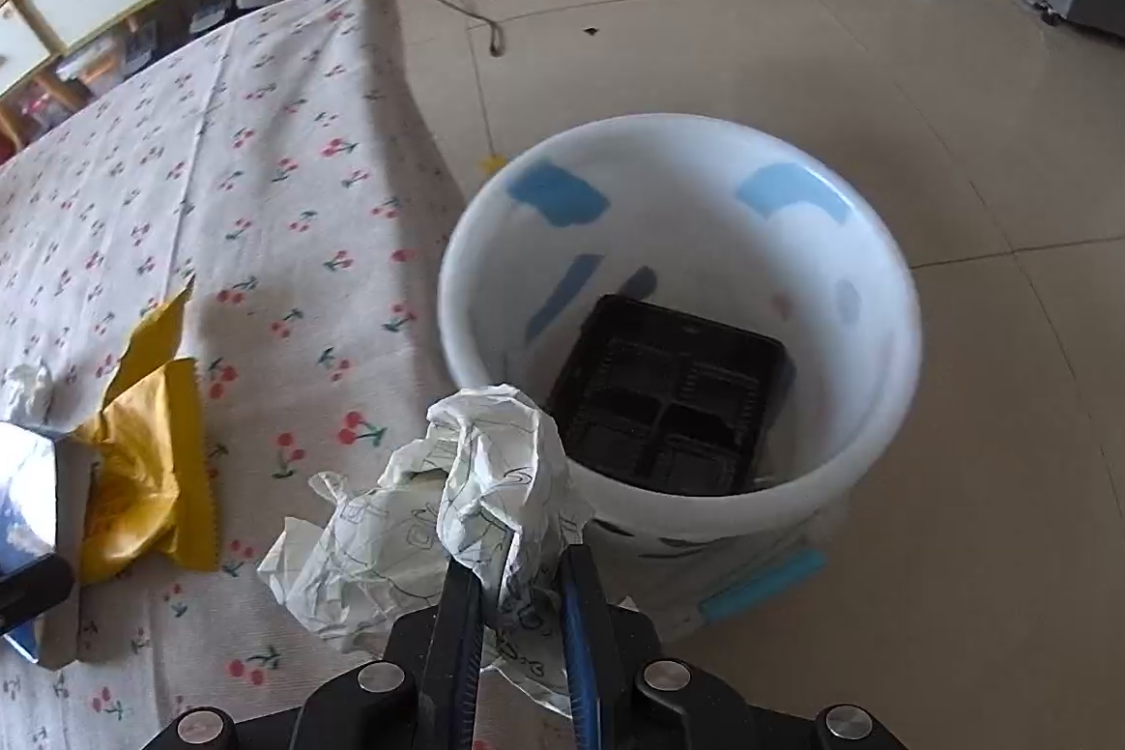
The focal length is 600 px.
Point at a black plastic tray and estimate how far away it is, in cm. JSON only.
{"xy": [673, 398], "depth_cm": 33.1}
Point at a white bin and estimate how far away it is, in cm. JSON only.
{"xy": [887, 351], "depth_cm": 20.0}
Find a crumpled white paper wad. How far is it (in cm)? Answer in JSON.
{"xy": [461, 505], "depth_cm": 11.2}
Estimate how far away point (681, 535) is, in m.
0.181
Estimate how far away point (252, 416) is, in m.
0.208
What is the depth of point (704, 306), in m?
0.347
